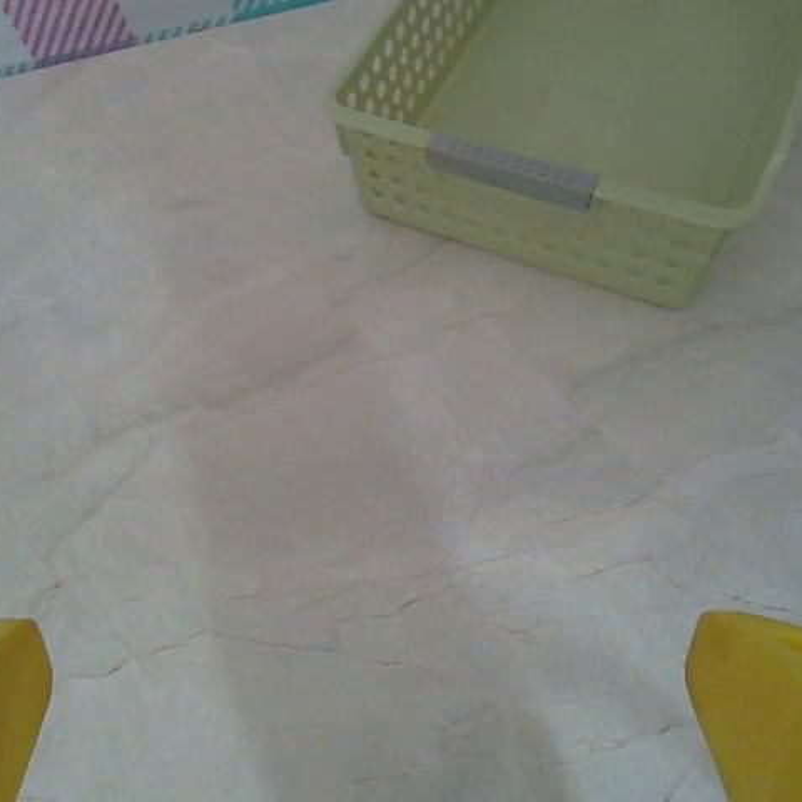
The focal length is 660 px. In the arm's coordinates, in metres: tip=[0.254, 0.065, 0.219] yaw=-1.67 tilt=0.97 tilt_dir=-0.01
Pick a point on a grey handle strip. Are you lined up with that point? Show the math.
Grey handle strip: at (498, 167)
Spot straight below the gripper: (432, 724)
Error right in the image ≈ 0.048 m
Error up in the image ≈ 0.222 m
Image right, in the arm's axes = (cos(yaw), sin(yaw)) = (cos(-1.67), sin(-1.67)) = (-0.099, -0.995)
Image up, in the arm's axes = (-sin(yaw), cos(yaw)) = (0.995, -0.099)
Move = error right · image right + error up · image up = 0.048 · (-0.099, -0.995) + 0.222 · (0.995, -0.099) = (0.216, -0.070) m
Goal = tip + move = (0.254, 0.065) + (0.216, -0.070) = (0.470, -0.005) m
Length of the move = √(0.216² + (-0.070)²) = 0.227 m
Lined up (within 0.02 m)? 0.227 ≥ 0.02, so no
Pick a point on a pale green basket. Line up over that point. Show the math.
Pale green basket: at (593, 141)
Spot straight below the gripper: (432, 724)
Error right in the image ≈ 0.119 m
Error up in the image ≈ 0.317 m
Image right, in the arm's axes = (cos(yaw), sin(yaw)) = (cos(-1.67), sin(-1.67)) = (-0.099, -0.995)
Image up, in the arm's axes = (-sin(yaw), cos(yaw)) = (0.995, -0.099)
Move = error right · image right + error up · image up = 0.119 · (-0.099, -0.995) + 0.317 · (0.995, -0.099) = (0.304, -0.150) m
Goal = tip + move = (0.254, 0.065) + (0.304, -0.150) = (0.558, -0.085) m
Length of the move = √(0.304² + (-0.150)²) = 0.339 m
Lined up to begin with (within 0.02 m)? 0.339 ≥ 0.02, so no
